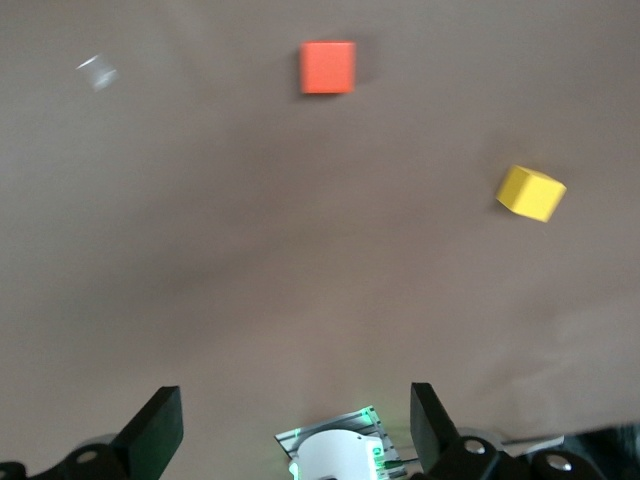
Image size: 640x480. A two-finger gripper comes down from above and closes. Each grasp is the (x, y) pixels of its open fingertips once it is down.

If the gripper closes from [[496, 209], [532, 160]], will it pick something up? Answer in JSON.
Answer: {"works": true}

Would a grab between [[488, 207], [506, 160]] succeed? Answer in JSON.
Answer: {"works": false, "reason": "slips"}

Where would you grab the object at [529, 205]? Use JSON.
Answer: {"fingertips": [[495, 207], [556, 171]]}

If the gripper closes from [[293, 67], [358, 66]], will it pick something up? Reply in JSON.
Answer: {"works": true}

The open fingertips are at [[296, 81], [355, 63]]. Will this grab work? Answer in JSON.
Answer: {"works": true}

